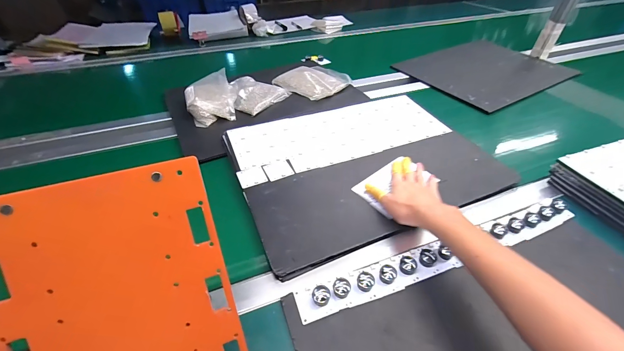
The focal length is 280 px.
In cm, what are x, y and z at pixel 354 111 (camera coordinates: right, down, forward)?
(10.5, -15.6, 68.9)

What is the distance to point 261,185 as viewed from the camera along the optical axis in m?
0.502

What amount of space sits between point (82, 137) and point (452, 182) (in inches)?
31.68

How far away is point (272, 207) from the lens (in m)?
0.466

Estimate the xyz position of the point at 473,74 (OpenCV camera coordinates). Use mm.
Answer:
(517, -324, 899)

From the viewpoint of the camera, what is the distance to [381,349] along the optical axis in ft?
1.065

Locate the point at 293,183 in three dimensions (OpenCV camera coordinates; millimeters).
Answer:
(-33, 15, 507)

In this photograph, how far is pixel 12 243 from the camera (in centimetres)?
19.7

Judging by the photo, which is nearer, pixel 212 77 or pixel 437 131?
pixel 437 131

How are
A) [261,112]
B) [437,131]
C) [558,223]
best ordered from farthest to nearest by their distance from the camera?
[261,112] → [437,131] → [558,223]

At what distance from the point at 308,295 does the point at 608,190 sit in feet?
1.650

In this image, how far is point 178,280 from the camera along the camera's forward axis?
9.08 inches

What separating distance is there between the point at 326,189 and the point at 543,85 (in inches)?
30.84

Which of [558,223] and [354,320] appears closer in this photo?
[354,320]

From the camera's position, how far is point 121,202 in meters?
0.218

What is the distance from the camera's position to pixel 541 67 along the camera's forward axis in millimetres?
923

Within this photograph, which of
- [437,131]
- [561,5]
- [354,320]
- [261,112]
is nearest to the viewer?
[354,320]

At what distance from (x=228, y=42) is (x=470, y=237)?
3.701 feet

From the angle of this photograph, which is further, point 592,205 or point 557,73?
point 557,73

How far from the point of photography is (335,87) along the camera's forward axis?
0.766m

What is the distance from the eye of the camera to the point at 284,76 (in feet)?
2.659

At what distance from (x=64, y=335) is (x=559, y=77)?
122.1cm

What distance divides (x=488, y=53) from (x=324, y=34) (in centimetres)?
64.3
